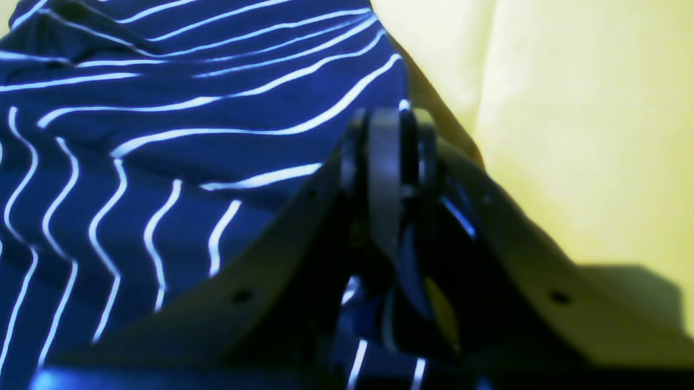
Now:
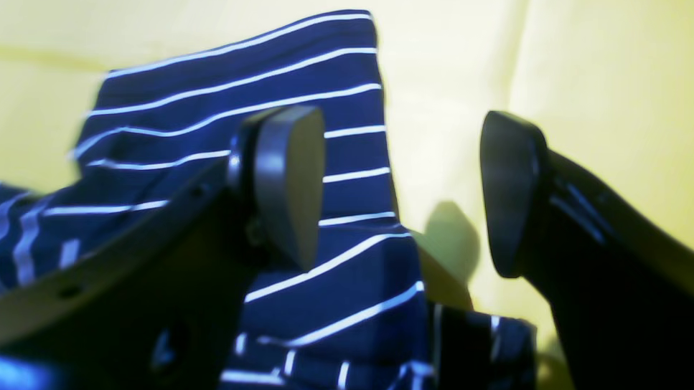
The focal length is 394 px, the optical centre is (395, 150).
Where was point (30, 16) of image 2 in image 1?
out of view
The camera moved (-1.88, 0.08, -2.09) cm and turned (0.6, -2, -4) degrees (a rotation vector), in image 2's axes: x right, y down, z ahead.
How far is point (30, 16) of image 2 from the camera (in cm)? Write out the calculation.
In image 1: out of view, so can't triangulate
Depth ≈ 29.9 cm
